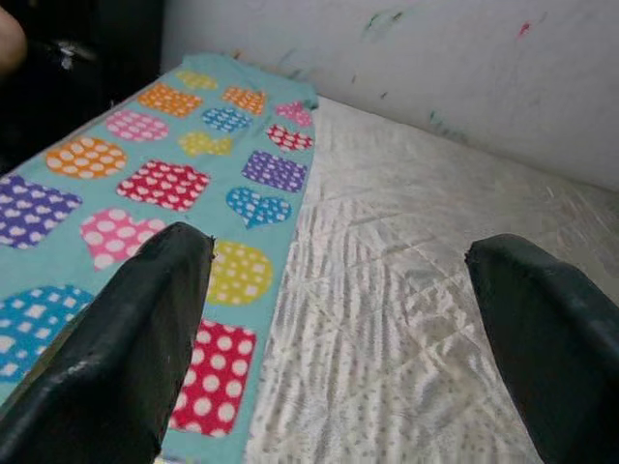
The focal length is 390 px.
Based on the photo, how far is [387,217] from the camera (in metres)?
0.84

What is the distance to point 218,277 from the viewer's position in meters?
0.58

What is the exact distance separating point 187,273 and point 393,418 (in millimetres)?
478

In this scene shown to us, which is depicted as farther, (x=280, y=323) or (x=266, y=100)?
(x=266, y=100)

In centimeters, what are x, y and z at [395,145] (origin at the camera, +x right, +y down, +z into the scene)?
(25.3, -24.9, 117.9)

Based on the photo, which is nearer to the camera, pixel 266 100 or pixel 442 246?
pixel 442 246

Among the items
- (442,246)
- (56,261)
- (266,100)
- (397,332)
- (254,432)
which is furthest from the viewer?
(266,100)

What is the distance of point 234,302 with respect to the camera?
0.55 meters

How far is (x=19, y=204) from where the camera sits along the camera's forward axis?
1.902 feet

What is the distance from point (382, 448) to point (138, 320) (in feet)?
1.54

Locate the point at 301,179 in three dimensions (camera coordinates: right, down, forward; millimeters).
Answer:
(-21, -109, 871)

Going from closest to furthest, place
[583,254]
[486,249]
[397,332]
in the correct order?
1. [486,249]
2. [397,332]
3. [583,254]

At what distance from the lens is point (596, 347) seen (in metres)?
0.06

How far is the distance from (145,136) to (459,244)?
27.64 inches

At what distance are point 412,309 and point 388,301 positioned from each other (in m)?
0.04

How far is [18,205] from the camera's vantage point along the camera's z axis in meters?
0.58

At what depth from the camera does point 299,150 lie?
0.97 metres

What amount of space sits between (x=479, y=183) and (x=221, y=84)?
0.80 m

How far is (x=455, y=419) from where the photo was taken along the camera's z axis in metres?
0.51

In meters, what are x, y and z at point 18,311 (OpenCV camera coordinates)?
(-0.340, 0.097, 0.457)

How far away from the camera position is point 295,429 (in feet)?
1.45

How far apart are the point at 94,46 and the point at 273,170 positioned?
62.4cm

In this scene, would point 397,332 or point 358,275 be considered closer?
point 397,332
